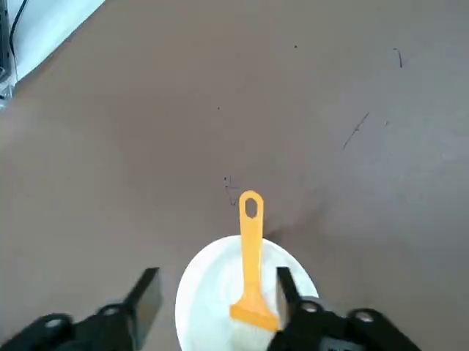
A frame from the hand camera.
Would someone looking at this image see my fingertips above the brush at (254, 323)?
yes
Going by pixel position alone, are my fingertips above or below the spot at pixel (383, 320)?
above
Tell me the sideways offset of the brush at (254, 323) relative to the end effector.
right 2.4cm
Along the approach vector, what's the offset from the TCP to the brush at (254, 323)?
~6.7cm
